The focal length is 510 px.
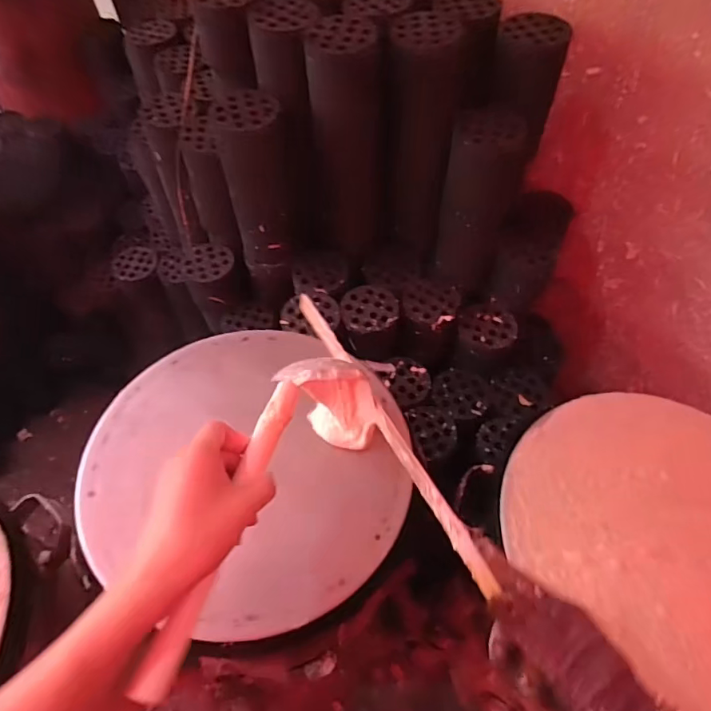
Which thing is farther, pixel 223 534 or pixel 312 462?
pixel 312 462

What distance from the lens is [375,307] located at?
0.866 m

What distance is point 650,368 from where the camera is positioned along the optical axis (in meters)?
1.132

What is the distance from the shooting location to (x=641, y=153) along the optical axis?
0.877 m

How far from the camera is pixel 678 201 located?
0.883 metres

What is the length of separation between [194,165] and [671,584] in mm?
884

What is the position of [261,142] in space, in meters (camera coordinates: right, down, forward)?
(-0.145, -0.330, 0.788)

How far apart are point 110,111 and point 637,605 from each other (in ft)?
4.979

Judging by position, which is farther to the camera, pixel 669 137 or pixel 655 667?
pixel 669 137

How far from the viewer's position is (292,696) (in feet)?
3.723

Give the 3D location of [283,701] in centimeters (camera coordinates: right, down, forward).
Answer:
(-16.2, 77.8, 114.3)

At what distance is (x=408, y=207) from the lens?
0.919 meters

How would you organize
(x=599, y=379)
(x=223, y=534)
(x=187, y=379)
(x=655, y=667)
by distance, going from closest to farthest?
(x=223, y=534)
(x=655, y=667)
(x=187, y=379)
(x=599, y=379)

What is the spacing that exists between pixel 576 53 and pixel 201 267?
742 mm

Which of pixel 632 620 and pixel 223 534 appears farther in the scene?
pixel 632 620

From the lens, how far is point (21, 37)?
131.5 cm

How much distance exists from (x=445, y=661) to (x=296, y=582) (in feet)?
1.853

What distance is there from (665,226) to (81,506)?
3.328ft

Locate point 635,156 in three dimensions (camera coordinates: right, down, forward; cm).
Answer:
(48.7, -34.7, 88.6)

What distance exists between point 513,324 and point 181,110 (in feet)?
2.192

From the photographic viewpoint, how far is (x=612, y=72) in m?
0.831

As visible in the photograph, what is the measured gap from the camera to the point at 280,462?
0.597 meters

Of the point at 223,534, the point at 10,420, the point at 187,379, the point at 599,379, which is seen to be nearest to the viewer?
the point at 223,534
